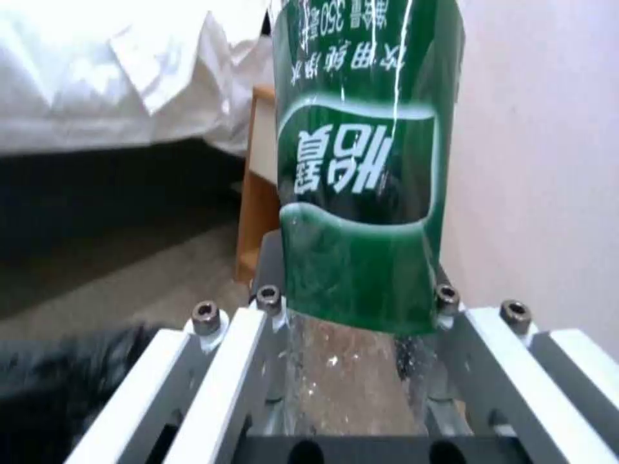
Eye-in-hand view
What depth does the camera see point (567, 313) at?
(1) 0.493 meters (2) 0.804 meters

2

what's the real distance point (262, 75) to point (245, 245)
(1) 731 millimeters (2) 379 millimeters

2

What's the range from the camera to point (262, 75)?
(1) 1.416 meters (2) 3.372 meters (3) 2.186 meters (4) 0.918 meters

4

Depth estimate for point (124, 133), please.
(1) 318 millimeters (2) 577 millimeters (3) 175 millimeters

2

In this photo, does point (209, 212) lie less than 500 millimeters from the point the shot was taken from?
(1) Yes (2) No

2

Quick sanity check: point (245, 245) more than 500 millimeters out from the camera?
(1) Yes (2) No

1

